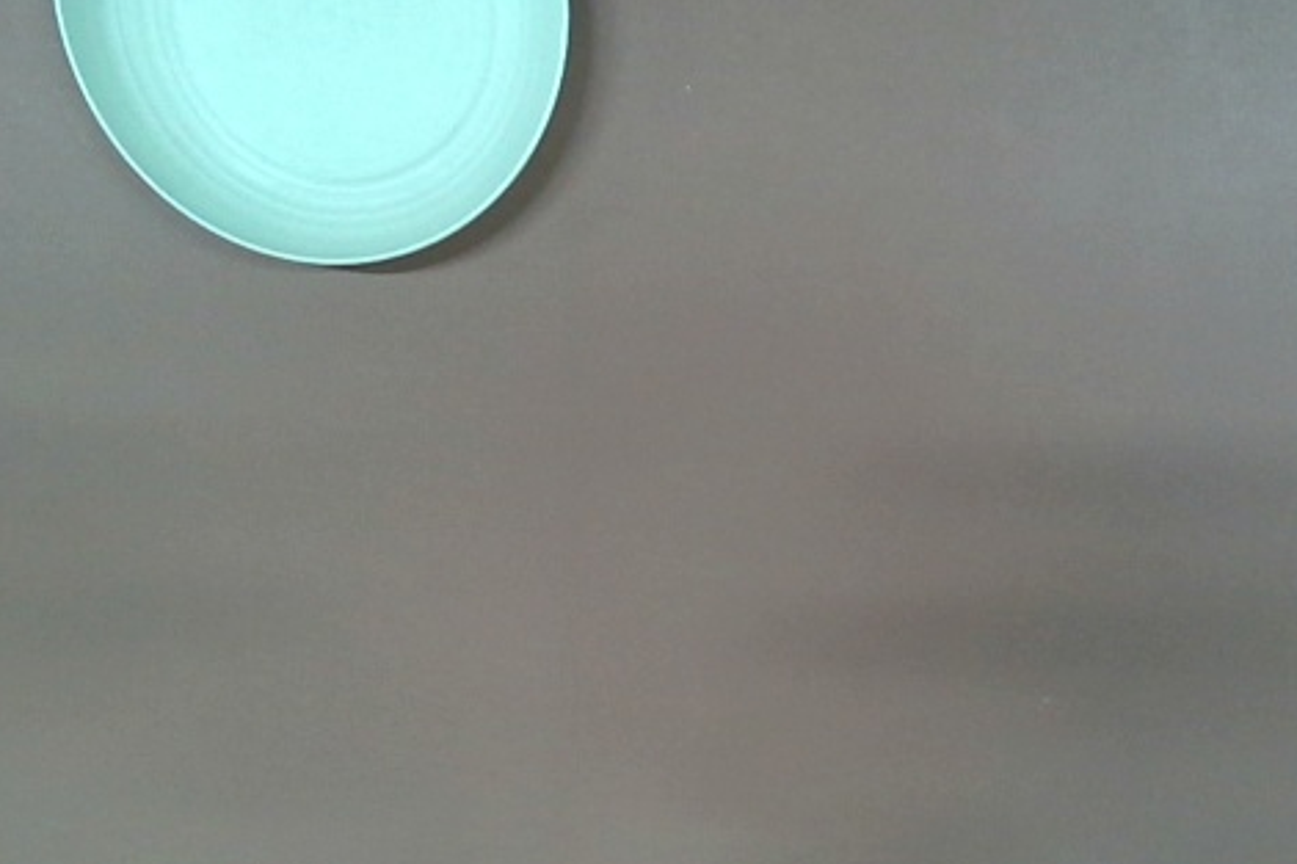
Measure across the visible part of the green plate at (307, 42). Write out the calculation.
True size ≈ 22.6 cm
Edge pixels: (67, 56), (567, 56)
Size in pixels = 567 - 67 = 500 px
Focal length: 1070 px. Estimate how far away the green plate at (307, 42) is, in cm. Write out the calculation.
Distance = focal length * true size / size in pixels = 1070 * 22.6 / 500 = 48.4 cm
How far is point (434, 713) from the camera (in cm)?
59.6
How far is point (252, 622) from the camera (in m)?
0.580
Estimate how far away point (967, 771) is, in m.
0.607
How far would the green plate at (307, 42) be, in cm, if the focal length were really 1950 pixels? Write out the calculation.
Distance = focal length * true size / size in pixels = 1950 * 22.6 / 500 = 88.1 cm
